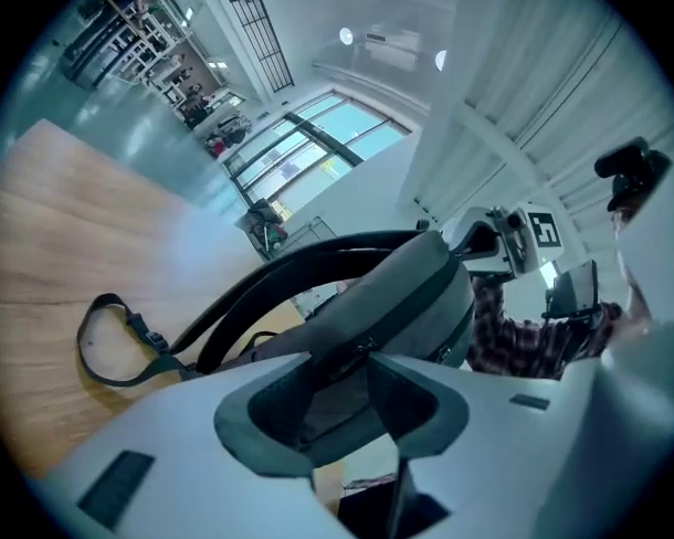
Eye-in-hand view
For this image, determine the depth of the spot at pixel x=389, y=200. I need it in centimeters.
306.0 cm
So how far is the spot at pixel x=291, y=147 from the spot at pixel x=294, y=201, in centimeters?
180.5 cm
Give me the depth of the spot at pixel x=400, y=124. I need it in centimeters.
355.3 cm
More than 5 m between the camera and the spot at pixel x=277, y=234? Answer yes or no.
no
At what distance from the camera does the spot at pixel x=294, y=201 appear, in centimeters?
364.1 cm
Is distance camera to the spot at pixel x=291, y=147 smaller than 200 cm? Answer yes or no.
no
